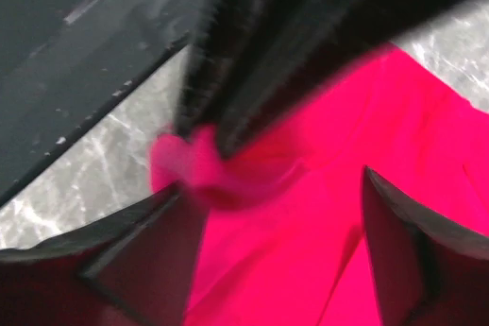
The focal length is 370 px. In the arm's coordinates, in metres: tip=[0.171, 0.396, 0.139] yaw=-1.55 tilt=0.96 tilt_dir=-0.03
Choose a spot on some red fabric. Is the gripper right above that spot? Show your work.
Red fabric: pixel (283, 290)
Spot straight below the gripper: (279, 170)
Gap right in the image ≈ 0.003 m
Gap up in the image ≈ -0.084 m
Image right, in the arm's axes = (cos(yaw), sin(yaw)) = (cos(-1.55), sin(-1.55)) = (0.021, -1.000)
Image up, in the arm's axes = (-sin(yaw), cos(yaw)) = (1.000, 0.021)
Move = gap right · image right + gap up · image up = 0.003 · (0.021, -1.000) + (-0.084) · (1.000, 0.021) = (-0.084, -0.005) m
Target = tip + move = (0.171, 0.396) + (-0.084, -0.005) = (0.087, 0.391) m
Length of the move = √((-0.084)² + (-0.005)²) = 0.084 m
Lined up (within 0.02 m)? 0.084 ≥ 0.02, so no
